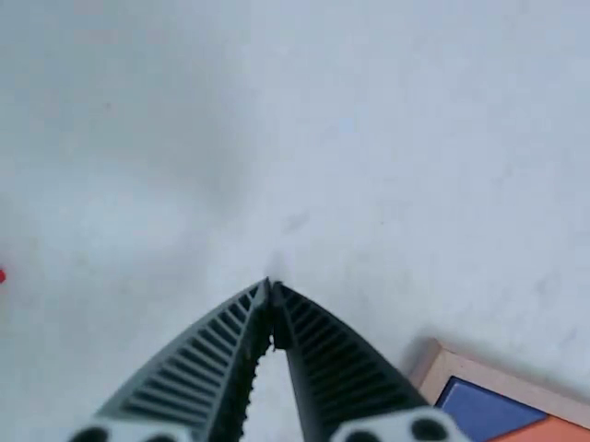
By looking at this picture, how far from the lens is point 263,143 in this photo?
14.4 centimetres

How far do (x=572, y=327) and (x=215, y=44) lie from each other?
0.174 meters

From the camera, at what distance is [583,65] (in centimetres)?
14.4

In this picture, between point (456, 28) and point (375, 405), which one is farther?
point (456, 28)

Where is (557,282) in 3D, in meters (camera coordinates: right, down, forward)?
(0.103, 0.024, 0.164)

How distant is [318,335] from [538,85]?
4.58 inches

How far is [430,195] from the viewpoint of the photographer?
5.99 inches

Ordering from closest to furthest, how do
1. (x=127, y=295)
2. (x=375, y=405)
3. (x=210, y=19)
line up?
(x=375, y=405) < (x=210, y=19) < (x=127, y=295)

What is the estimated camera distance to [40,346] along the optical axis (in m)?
0.159

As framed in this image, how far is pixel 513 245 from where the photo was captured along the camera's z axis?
0.159 m

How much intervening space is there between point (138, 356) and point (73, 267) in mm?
42

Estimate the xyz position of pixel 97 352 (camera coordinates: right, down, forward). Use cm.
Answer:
(-7.6, 5.0, 16.0)

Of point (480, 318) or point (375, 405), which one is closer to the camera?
point (375, 405)

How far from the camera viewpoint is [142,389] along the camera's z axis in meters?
0.087

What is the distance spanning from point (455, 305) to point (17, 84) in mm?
174

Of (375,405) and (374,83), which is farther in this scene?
(374,83)

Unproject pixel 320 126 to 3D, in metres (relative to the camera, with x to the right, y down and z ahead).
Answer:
(0.009, -0.033, 0.144)

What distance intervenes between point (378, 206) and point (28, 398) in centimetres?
15.5

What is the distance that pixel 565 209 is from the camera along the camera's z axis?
0.513 feet

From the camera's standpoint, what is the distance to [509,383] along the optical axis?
167mm

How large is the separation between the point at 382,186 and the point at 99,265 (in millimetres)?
107

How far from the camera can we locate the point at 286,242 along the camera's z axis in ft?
0.504

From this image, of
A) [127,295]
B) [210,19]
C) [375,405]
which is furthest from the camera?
[127,295]
